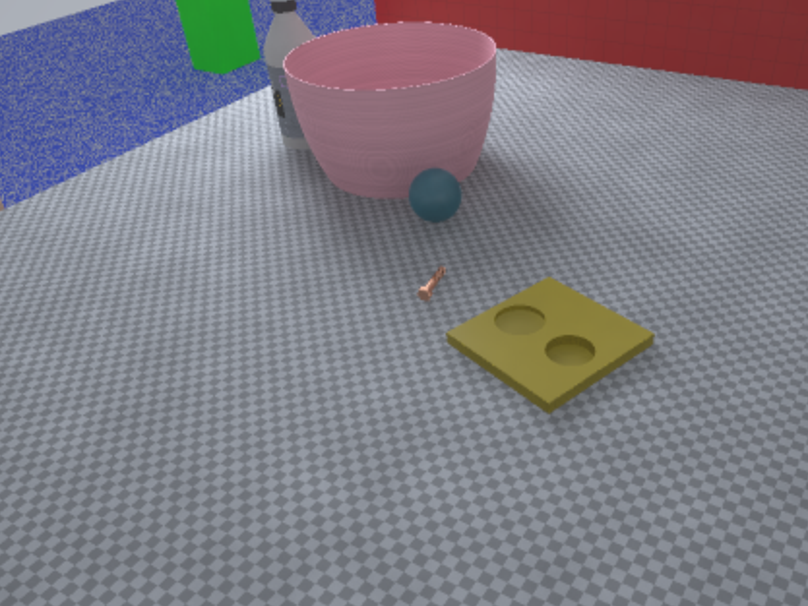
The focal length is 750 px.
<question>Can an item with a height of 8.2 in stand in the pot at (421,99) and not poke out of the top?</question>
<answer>No.</answer>
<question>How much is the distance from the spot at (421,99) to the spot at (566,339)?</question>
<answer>12.2 in.</answer>
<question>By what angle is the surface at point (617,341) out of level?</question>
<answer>1 degree.</answer>
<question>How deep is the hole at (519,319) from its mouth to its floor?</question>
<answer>0.2 in.</answer>
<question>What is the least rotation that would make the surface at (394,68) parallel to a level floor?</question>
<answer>81 degrees.</answer>
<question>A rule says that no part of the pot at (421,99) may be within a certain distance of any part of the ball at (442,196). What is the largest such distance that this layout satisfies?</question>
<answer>0.7 in.</answer>
